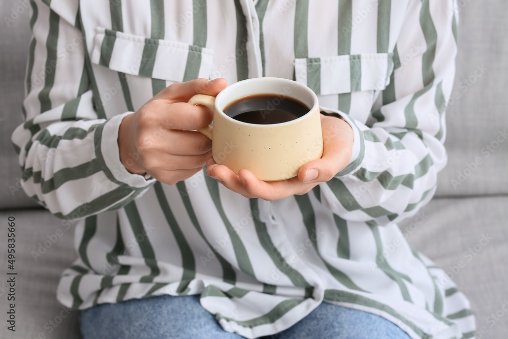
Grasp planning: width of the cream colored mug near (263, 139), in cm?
A gripper closing on the cream colored mug near (263, 139) needs an opening of about 8.2 cm.
